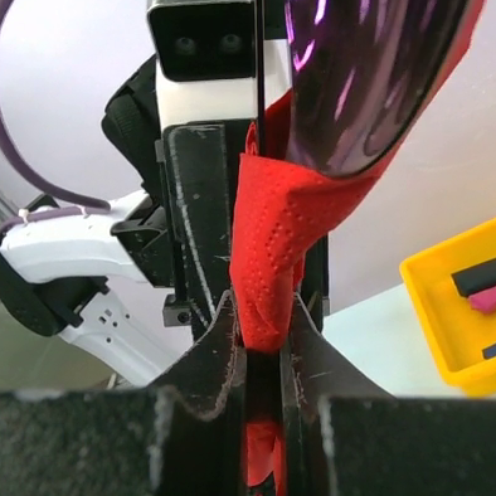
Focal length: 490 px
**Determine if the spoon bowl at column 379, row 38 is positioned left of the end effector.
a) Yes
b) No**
b)

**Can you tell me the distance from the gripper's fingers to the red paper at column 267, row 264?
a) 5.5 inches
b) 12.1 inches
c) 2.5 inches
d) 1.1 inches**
c)

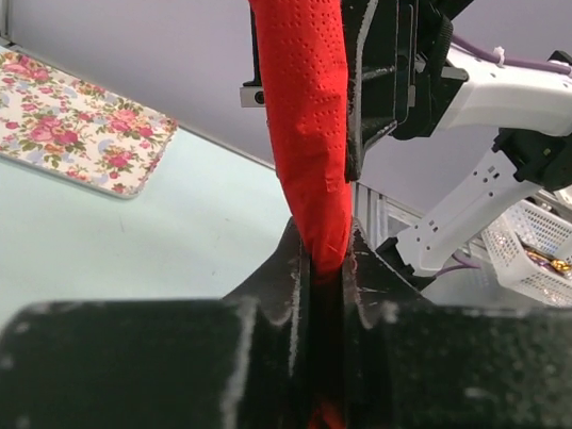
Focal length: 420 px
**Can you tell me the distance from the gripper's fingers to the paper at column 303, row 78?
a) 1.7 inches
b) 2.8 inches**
b)

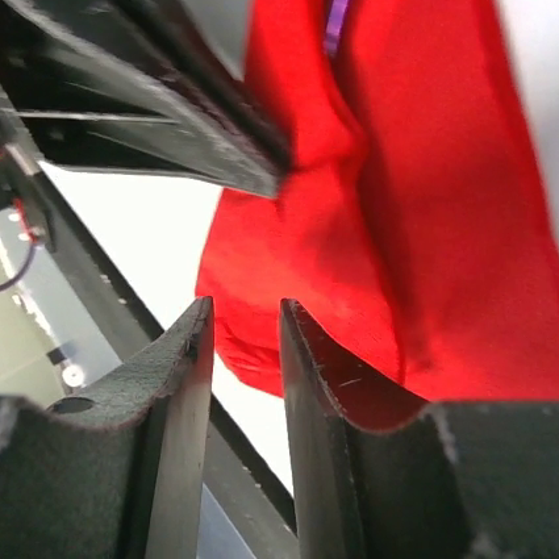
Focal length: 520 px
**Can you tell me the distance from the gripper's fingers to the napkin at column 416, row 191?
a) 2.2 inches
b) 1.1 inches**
a)

